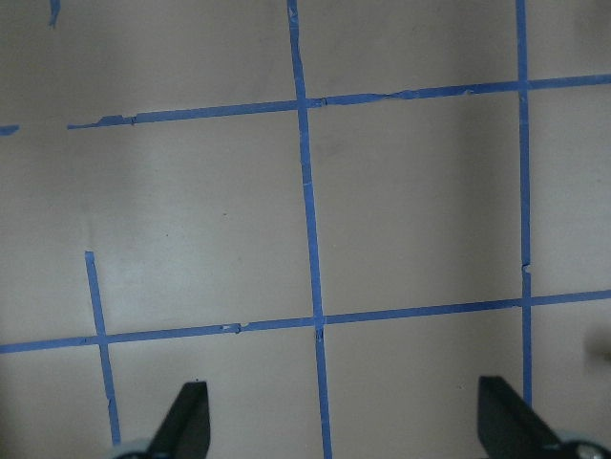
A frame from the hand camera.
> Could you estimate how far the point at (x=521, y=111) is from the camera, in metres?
0.481 m
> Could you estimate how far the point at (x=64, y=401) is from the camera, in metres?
0.515 m
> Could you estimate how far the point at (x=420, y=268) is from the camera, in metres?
0.503 m
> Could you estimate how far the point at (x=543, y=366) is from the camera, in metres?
0.522 m
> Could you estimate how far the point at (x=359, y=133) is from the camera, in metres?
0.481 m
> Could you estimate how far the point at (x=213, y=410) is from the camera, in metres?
0.521 m
